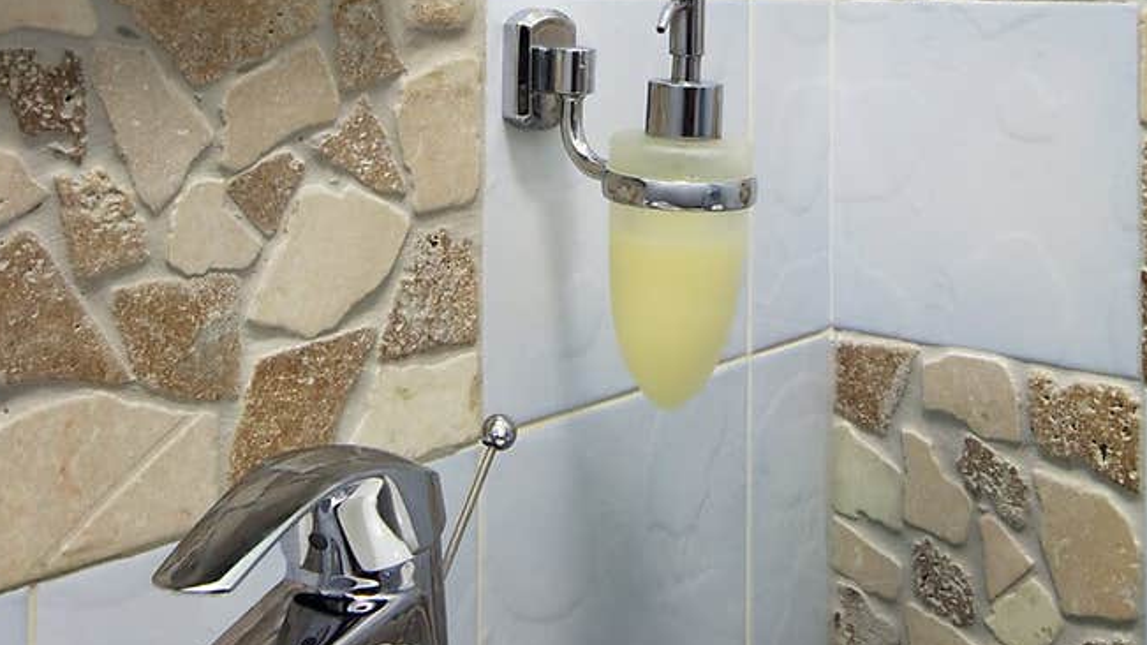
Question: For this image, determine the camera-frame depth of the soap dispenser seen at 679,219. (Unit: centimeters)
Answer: Roughly 65.2 centimeters.

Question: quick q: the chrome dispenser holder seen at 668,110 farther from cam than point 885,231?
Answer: No.

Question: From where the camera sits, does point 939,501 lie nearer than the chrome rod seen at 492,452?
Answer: No.

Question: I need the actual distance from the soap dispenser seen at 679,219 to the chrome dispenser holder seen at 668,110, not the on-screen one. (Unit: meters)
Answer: Roughly 0.041 meters.

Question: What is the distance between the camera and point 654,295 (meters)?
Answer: Roughly 0.662 meters.

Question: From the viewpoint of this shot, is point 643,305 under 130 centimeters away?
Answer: Yes.

